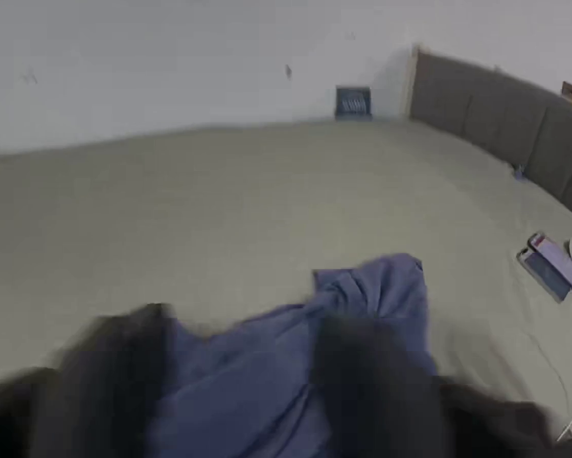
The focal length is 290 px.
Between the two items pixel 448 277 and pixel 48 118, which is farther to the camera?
pixel 48 118

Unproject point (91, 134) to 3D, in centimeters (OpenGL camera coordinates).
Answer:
(-71.0, 33.3, -85.7)

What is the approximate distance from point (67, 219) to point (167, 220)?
0.236 metres

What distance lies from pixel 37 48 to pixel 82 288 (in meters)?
0.908

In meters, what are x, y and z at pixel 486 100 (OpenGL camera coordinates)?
(0.723, 0.411, -0.800)

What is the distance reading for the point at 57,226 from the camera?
48.1 cm

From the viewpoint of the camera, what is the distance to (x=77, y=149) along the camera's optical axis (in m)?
0.834

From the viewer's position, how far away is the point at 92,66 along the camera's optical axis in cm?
72.5

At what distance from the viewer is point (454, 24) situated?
1106 millimetres

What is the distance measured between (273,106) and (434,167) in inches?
24.97

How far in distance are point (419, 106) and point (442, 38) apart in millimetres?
465

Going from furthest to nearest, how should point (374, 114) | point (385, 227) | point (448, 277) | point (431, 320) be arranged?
point (374, 114) → point (385, 227) → point (448, 277) → point (431, 320)

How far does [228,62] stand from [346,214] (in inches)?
28.12

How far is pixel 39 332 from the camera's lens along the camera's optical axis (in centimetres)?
29.3

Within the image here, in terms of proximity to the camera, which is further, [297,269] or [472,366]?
[297,269]

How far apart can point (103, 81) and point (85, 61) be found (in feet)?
0.327

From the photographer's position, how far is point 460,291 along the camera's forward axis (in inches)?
17.18

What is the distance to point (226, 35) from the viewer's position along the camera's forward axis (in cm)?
84.0

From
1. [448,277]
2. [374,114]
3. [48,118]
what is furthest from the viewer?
[374,114]

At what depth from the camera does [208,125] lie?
1010mm

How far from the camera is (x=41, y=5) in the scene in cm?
51.2

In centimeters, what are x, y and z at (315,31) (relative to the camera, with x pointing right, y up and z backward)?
(13.8, 74.5, -93.9)
